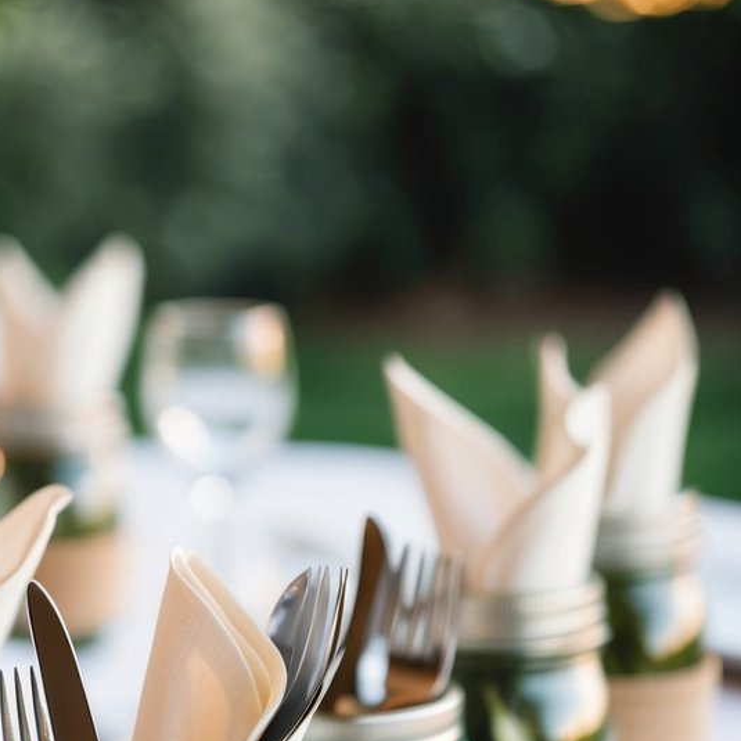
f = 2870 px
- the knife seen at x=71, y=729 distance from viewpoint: 2.8 feet
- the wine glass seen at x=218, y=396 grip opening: 0.3 feet
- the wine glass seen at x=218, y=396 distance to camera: 5.1 feet
